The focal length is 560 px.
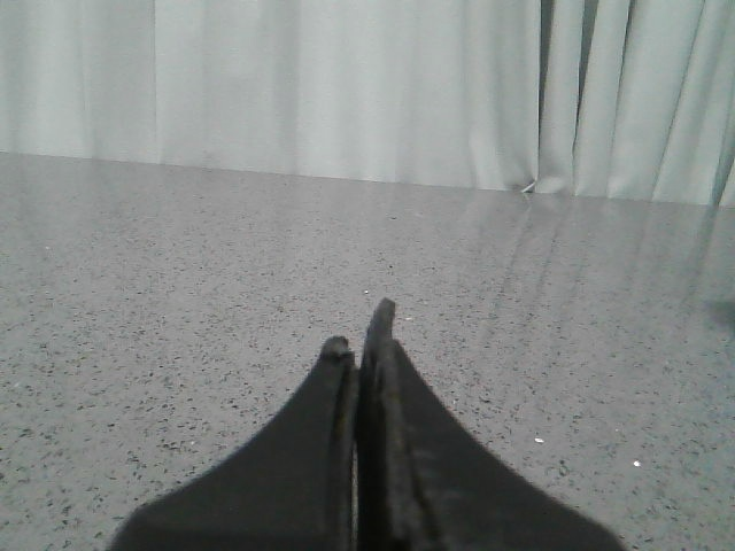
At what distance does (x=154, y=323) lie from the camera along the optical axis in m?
0.347

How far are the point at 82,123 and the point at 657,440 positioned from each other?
2.421 ft

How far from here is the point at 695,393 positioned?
32.5 cm

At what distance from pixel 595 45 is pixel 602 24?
0.026 m

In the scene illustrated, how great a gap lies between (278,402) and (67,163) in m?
0.588

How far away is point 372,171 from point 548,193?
257 mm

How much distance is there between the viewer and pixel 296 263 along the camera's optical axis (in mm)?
464

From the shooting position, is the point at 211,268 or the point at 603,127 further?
the point at 603,127

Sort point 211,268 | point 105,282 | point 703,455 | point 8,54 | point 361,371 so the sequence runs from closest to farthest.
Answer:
1. point 361,371
2. point 703,455
3. point 105,282
4. point 211,268
5. point 8,54

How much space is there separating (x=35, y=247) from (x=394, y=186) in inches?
17.57

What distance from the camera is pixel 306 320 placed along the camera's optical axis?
367 millimetres

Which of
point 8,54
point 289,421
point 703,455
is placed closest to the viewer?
point 289,421

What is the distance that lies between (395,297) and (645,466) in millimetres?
200

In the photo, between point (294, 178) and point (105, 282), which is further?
point (294, 178)

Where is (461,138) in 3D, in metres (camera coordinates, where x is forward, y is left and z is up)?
(0.777, -0.128, 0.154)

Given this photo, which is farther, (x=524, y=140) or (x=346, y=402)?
(x=524, y=140)

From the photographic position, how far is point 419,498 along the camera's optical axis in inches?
2.57

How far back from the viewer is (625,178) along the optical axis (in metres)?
0.817

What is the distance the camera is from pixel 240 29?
28.15 inches

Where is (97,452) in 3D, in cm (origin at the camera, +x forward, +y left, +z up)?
(23.7, 11.3, -8.5)

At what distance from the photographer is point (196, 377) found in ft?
0.968

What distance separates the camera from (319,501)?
0.203 ft

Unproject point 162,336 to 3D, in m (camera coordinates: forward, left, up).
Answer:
(0.332, 0.121, -0.051)
